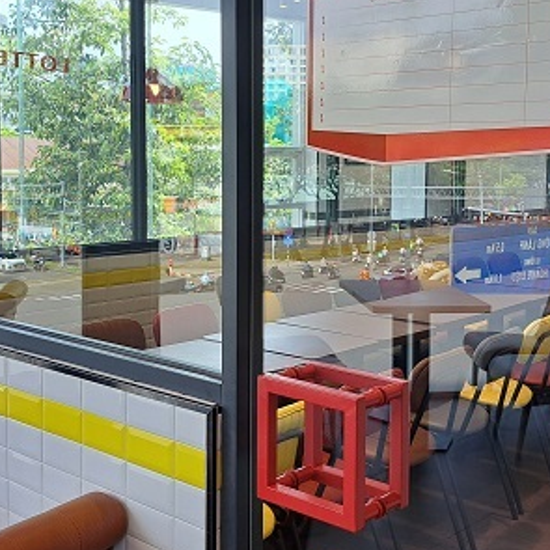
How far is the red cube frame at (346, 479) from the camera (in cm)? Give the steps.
Edge pixels: (337, 365), (337, 528)
Real size ≈ 27.4 cm
Size in pixels = 528 - 365 = 163 px
Focal length ≈ 830 px
Depth = focal length × real size / size in pixels = 830 × 27.4 / 163 = 139.5 cm
